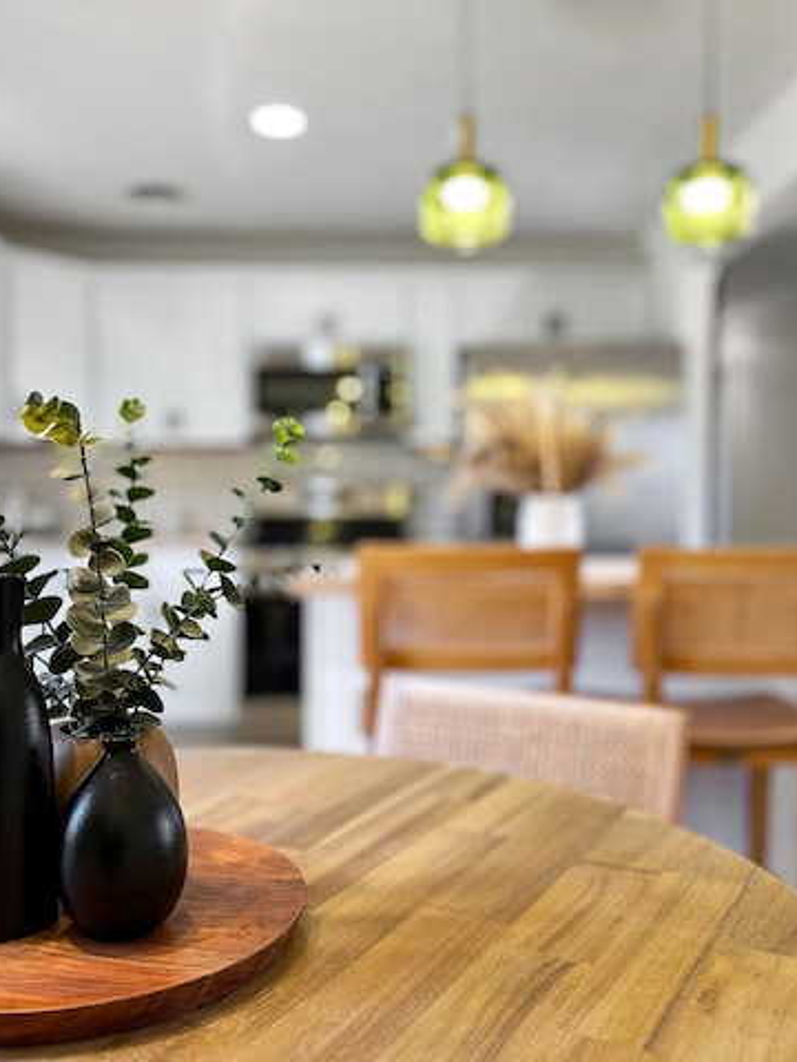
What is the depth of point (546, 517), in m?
2.51
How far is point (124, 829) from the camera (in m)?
0.69
